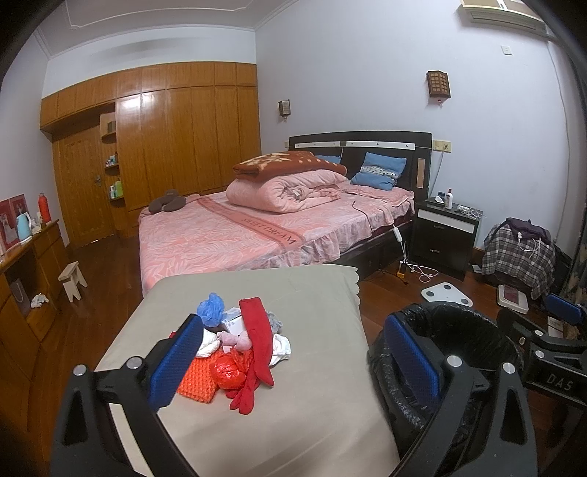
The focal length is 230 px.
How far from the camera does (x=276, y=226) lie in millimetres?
1157

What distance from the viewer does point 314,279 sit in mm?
588

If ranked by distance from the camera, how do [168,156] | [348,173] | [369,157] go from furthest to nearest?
1. [168,156]
2. [348,173]
3. [369,157]

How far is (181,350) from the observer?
3.30 inches

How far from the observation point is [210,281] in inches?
23.42

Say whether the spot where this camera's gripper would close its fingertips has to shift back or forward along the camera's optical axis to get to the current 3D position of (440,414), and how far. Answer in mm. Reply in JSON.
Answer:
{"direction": "back", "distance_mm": 89}

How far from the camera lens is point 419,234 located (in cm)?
148.0

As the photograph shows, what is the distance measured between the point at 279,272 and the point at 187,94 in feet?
10.78

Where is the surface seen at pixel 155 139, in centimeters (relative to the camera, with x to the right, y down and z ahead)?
(-190.9, -153.9, 241.3)

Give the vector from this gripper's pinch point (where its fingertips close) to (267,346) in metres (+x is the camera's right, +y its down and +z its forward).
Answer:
(-0.040, 0.115, 0.195)

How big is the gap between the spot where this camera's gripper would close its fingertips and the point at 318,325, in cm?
33.0

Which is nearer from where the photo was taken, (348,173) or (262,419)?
(262,419)

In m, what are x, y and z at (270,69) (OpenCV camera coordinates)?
(-0.353, -2.800, 2.636)

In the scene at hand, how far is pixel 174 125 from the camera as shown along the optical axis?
2497 millimetres

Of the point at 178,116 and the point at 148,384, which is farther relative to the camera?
the point at 178,116

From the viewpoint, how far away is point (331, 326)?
0.43 metres

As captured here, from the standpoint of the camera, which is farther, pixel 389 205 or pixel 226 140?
pixel 226 140

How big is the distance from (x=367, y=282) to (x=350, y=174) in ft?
4.03

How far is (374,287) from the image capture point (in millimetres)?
1351

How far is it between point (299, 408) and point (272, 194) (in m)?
1.13

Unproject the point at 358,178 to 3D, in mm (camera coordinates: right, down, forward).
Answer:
(567, -616, 1821)

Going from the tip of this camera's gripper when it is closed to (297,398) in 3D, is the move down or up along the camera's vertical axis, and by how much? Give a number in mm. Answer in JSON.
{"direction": "down", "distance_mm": 190}

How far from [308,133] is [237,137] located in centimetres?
127.9

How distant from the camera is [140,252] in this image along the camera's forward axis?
3.283 ft

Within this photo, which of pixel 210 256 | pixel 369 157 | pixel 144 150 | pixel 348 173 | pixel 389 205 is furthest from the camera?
pixel 144 150

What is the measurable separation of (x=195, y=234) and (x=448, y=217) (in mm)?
1582

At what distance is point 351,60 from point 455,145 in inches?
55.01
